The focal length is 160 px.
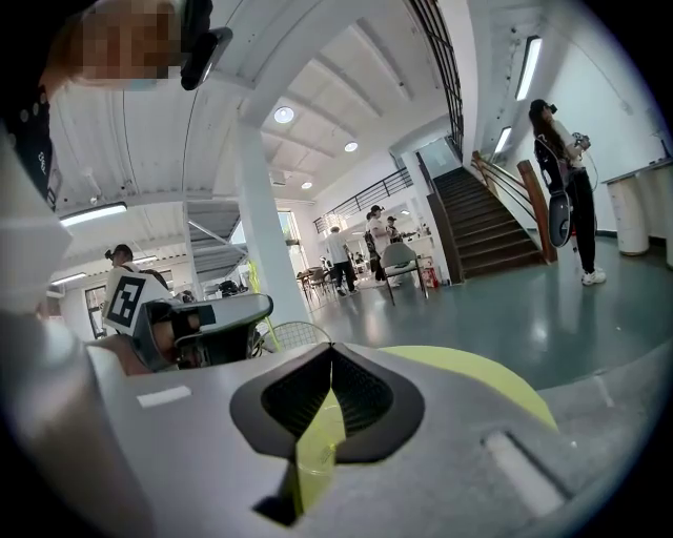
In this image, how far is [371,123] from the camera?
5.017 metres

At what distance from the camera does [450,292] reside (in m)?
1.649

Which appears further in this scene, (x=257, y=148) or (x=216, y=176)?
(x=216, y=176)

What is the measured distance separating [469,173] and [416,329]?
16.523 feet

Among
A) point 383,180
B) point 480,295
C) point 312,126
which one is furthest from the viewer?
point 383,180

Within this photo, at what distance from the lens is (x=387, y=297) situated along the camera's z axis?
2.349 m

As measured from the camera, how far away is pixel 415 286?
231.9 cm

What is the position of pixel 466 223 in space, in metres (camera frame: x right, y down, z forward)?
(2.441, -0.779, 2.414)

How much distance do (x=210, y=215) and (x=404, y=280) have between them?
124.96 inches

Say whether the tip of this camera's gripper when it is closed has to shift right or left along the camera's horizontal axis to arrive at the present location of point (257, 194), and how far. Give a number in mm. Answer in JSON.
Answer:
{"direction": "left", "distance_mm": 589}

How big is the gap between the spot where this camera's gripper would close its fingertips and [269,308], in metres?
0.098

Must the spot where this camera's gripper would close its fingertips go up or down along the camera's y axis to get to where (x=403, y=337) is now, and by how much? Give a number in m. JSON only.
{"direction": "down", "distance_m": 0.539}

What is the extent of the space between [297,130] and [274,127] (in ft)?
2.679

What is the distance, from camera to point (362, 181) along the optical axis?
6.402m

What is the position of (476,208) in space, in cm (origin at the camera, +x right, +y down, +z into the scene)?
(281.1, -112.2, 243.5)

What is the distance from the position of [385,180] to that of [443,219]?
4838 millimetres

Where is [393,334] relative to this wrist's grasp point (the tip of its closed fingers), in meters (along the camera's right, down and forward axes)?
(0.520, 0.553, 1.168)

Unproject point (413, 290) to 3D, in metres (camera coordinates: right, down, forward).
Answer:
(1.187, 0.382, 2.234)

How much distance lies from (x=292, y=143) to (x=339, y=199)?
124.81 inches

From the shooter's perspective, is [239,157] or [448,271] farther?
[448,271]

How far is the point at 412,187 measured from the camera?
5077 millimetres

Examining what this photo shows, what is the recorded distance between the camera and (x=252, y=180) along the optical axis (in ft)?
3.567

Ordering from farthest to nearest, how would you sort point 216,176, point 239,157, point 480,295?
1. point 216,176
2. point 480,295
3. point 239,157

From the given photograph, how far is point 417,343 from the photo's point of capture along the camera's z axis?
1023mm

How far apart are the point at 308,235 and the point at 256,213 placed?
6.565 m

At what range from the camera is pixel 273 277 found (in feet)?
3.506
